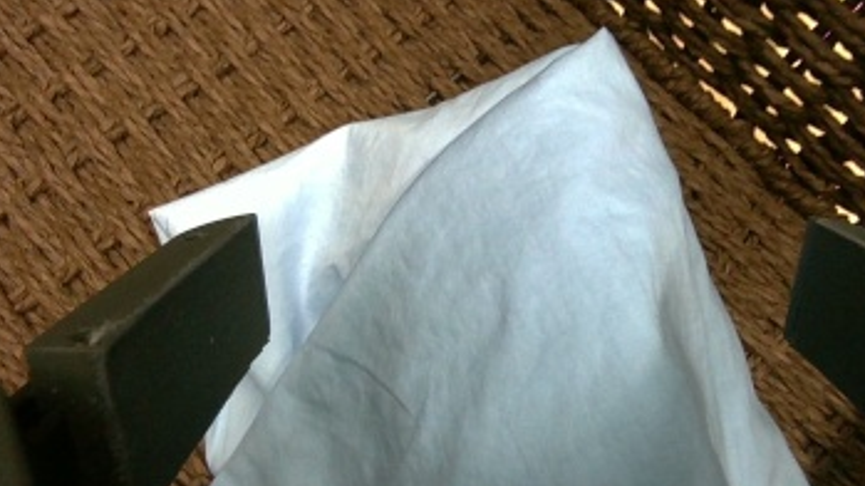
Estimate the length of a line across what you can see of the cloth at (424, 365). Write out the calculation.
Physical size ≈ 13.5 cm
Opposite edges: (208, 446), (703, 261)
Size in pixels = sqrt((703 - 208)^2 + (446 - 261)^2) = 528 px
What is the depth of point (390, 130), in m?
0.148
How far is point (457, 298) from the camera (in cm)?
11.0
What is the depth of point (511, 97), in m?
0.129
